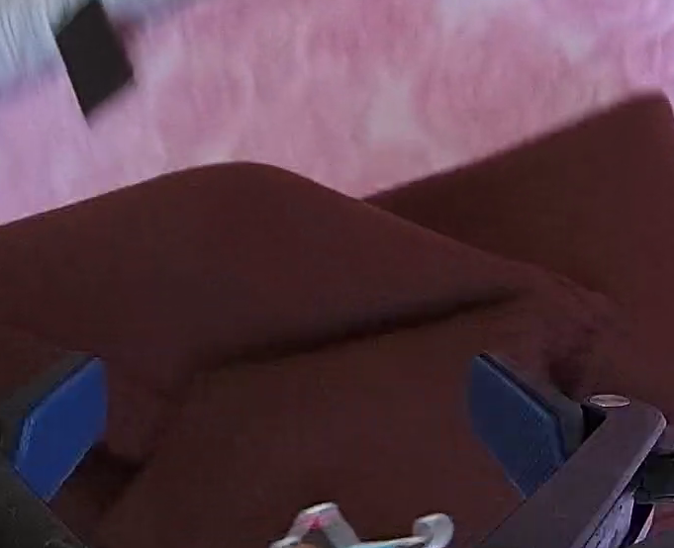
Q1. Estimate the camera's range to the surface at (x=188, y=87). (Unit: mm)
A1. 649 millimetres.

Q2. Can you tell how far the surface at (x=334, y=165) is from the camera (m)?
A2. 0.50 metres.

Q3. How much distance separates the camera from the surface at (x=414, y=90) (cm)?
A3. 50 centimetres.

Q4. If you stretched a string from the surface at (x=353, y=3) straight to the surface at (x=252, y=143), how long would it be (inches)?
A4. 6 inches.

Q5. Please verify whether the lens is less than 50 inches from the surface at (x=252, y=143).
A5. Yes.

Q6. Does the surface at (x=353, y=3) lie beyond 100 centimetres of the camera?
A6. No.

